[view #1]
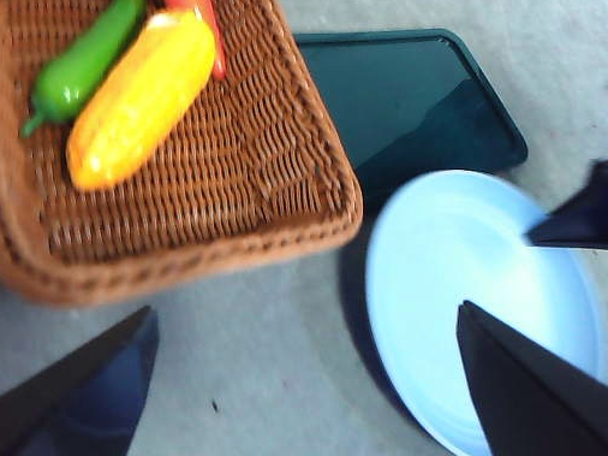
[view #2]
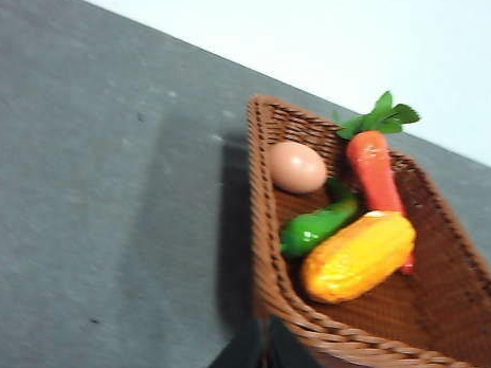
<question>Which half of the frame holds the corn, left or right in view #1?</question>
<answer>left</answer>
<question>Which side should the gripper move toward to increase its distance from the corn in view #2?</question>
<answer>left</answer>
